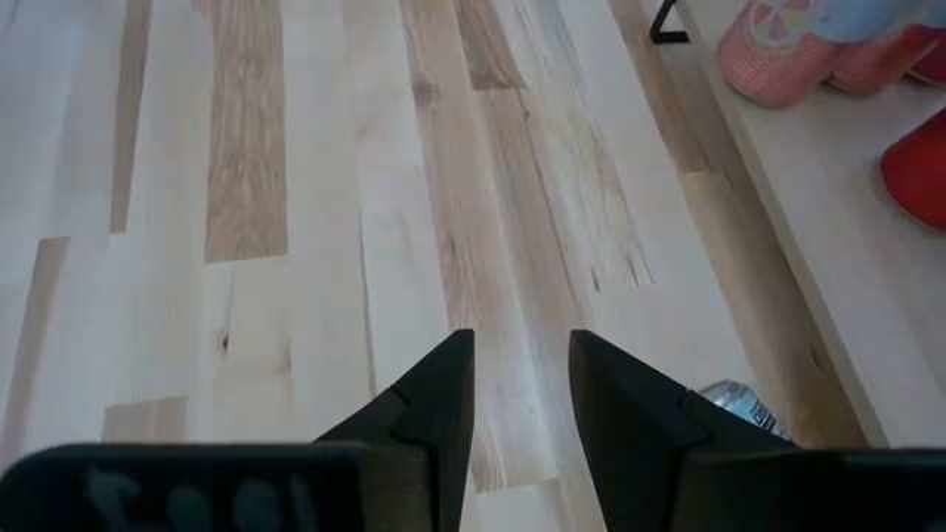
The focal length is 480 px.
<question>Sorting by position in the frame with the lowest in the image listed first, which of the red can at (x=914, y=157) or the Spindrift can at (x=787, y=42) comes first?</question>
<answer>the red can</answer>
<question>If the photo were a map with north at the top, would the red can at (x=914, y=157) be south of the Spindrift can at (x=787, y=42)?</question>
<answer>yes</answer>
